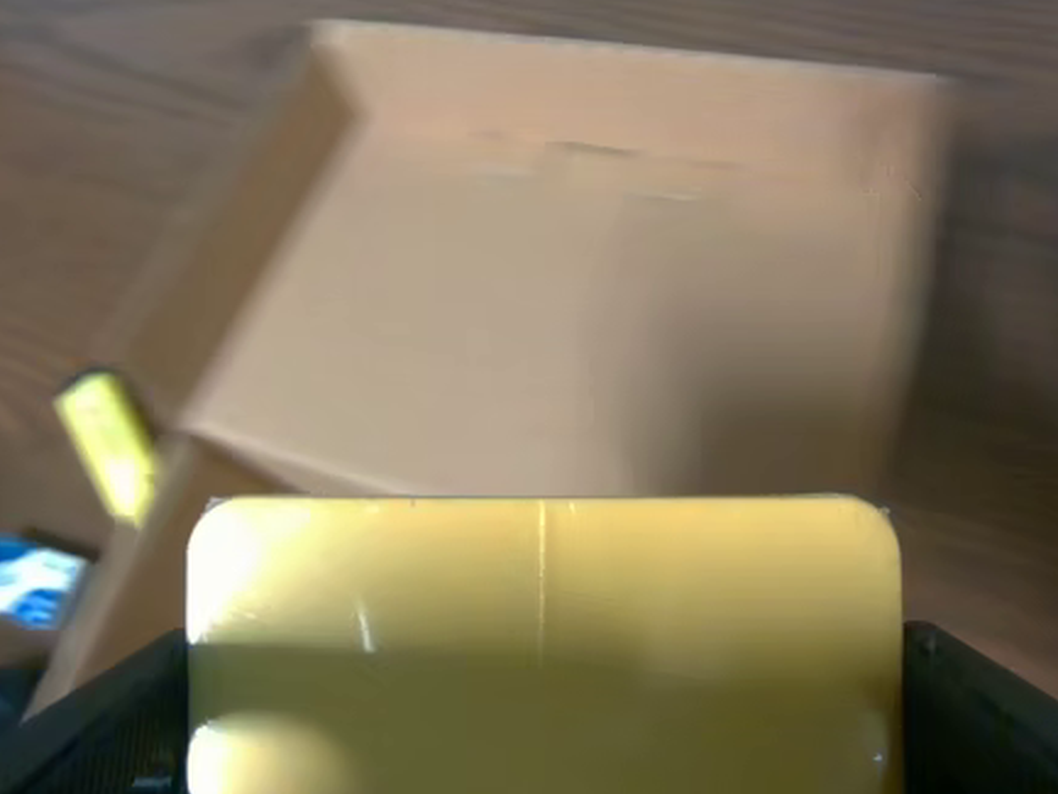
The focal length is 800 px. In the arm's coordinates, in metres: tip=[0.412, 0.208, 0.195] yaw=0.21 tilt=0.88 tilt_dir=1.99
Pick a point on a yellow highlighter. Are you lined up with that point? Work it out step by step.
Yellow highlighter: at (113, 443)
Where the gripper would land if lowered vertically: (536, 693)
Offset right in the picture ≈ -0.244 m
Offset up in the picture ≈ 0.122 m
Picture right, in the arm's axes = (cos(yaw), sin(yaw)) = (cos(0.21), sin(0.21)) = (0.978, 0.208)
Picture up, in the arm's axes = (-sin(yaw), cos(yaw)) = (-0.208, 0.978)
Move = offset right × picture right + offset up × picture up = -0.244 × (0.978, 0.208) + 0.122 × (-0.208, 0.978) = (-0.264, 0.069) m
Goal = tip + move = (0.412, 0.208) + (-0.264, 0.069) = (0.148, 0.277) m
Length of the move = √((-0.264)² + 0.069²) = 0.273 m
Lined up (within 0.02 m)? 0.273 ≥ 0.02, so no
